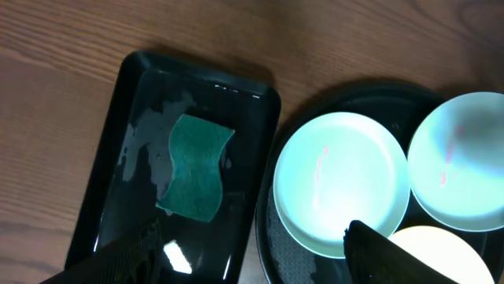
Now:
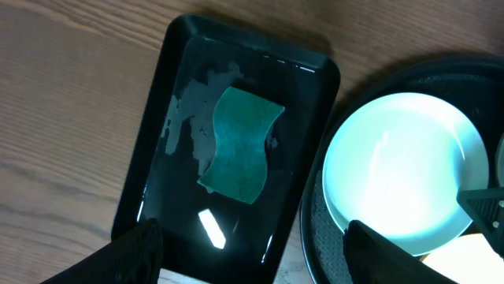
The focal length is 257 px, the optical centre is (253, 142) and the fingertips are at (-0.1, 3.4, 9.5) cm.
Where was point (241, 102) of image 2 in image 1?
[194, 128]
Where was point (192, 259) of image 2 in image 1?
out of view
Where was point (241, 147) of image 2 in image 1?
[197, 169]
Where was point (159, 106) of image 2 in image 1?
[115, 135]
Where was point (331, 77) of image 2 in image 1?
[274, 102]
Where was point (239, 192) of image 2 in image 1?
[196, 211]
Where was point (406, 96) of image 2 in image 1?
[339, 115]
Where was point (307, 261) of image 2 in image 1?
[266, 274]
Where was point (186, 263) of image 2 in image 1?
out of view
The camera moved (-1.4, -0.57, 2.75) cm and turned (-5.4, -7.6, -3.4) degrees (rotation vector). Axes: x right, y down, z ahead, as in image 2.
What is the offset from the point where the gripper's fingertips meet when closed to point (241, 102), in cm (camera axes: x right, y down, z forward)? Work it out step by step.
Match in image 1: (194, 128)
Lens distortion: small
Without the rotation = (194, 128) rotated by (5.4, 7.6, 3.4) degrees = (230, 102)
Shift in x = 230 - 241 = -11 px
Pixels from centre = 230 - 253 = -23 px
Depth = (focal length × move right - pixels from centre × move ahead) / shift = (257 × (-1.4) - (-23) × 2.75) / (-11) = (-359.8 - (-63.25)) / (-11) = -296.55 / (-11) = 27.0 cm
Right of the camera = (x - centre x) × depth / focal length = (241 - 253) × 27.0 / 257 = -1.3 cm
Down from the camera = (y - centre y) × depth / focal length = (102 - 142) × 27.0 / 257 = -4.2 cm
From the fingertips = (right, down, depth) - fingertips = (-1.3, -4.2, 27.0) - (-0.1, 3.4, 9.5) = (-1.2, -7.6, 17.5) cm
Would closing now pinch that exact spot? no
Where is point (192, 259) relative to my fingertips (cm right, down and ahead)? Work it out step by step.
Match in image 1: out of view, so can't triangulate
Estimated depth ≈ 30.9 cm
Right of the camera = (x - centre x) × depth / focal length = (192 - 253) × 30.9 / 257 = -7.3 cm
Down from the camera = (y - centre y) × depth / focal length = (259 - 142) × 30.9 / 257 = 14.1 cm
From the fingertips = (right, down, depth) - fingertips = (-7.3, 14.1, 30.9) - (-0.1, 3.4, 9.5) = (-7.2, 10.7, 21.4) cm
Would closing now pinch that exact spot? no
